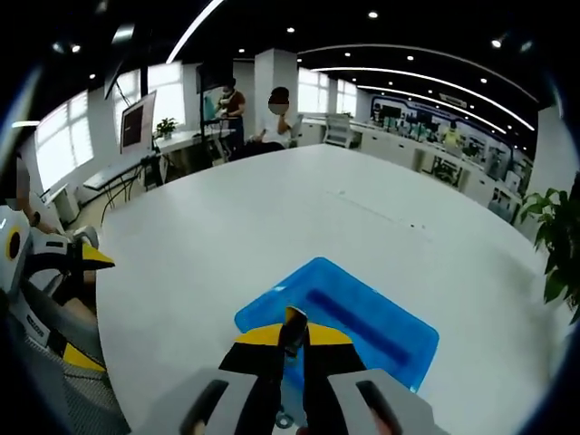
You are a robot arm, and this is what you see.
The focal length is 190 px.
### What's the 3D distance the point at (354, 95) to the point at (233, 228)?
6805 millimetres.

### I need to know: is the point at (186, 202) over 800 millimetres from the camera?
No.

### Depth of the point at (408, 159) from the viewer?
1945 millimetres.

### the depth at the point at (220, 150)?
1961 millimetres.

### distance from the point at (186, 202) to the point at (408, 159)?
2416 millimetres.

